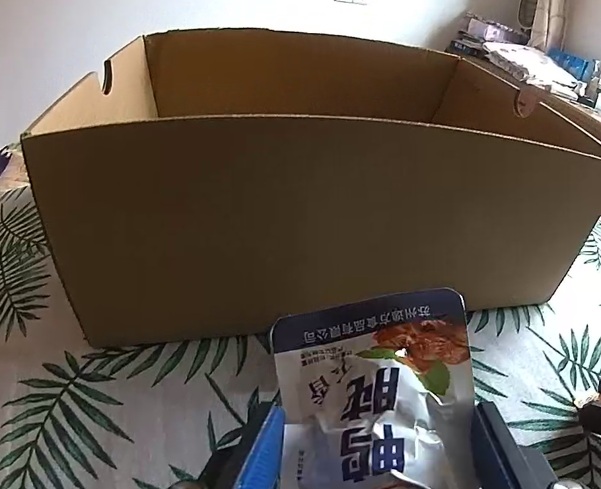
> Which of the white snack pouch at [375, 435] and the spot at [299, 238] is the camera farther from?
spot at [299, 238]
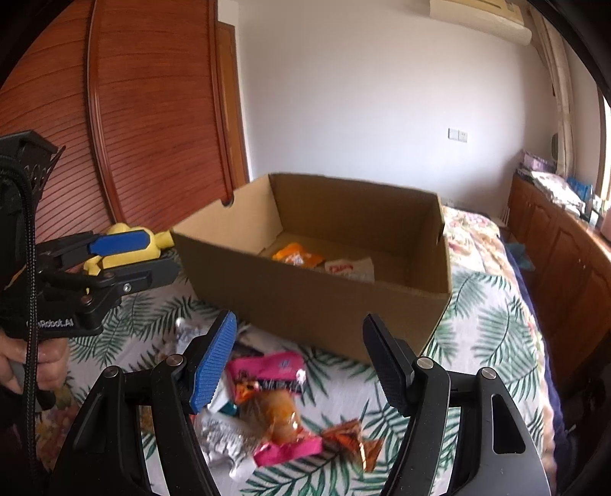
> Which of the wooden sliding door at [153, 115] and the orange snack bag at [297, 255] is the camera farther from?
wooden sliding door
